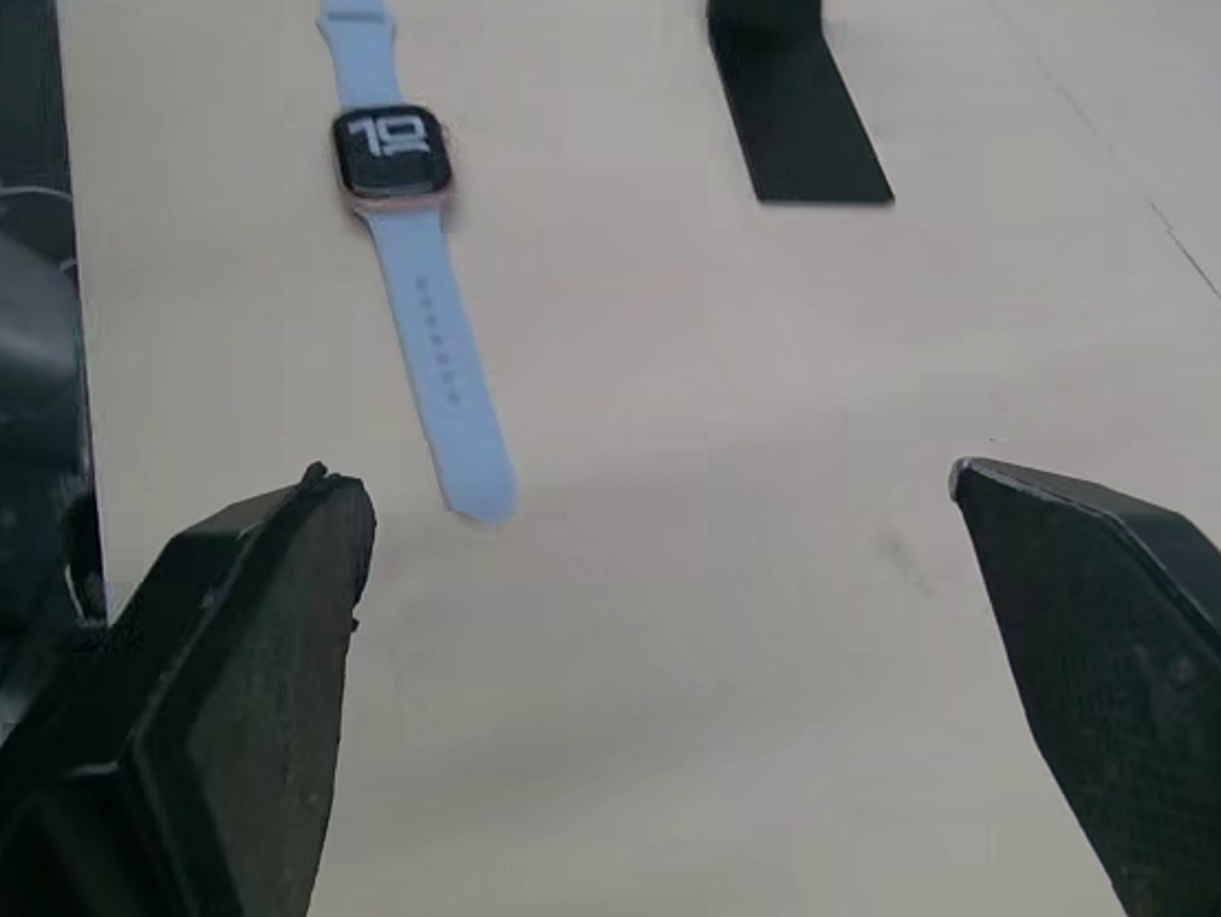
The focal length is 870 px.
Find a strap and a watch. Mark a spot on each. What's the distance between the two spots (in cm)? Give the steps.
Strap: pixel (457, 415), depth ≈ 24.2 cm
Watch: pixel (386, 142), depth ≈ 27.1 cm
Offset across the image ≈ 8.9 cm
Depth offset = 27.1 - 24.2 = 2.9 cm
Straight-line distance = √(offset across the image² + depth offset²) = √(8.9² + 2.9²) = 9.4 cm
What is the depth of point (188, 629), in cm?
6.3
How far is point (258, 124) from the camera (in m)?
0.278
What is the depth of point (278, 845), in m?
0.070
